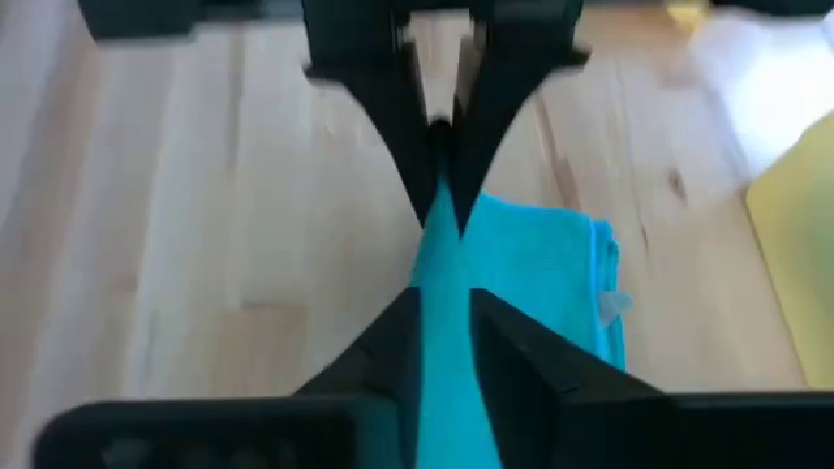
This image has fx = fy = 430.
Query: How far in front of the tool tip does the teal towel located at (537, 254) sit along the tool axis, ignoring sideways offset?
(a) 11.5cm
(b) 6.0cm
(c) 3.2cm
Result: a
Query: Which side would I find the teal towel located at (537, 254) on relative to my fingers, left or right?
(a) right
(b) left
Result: a
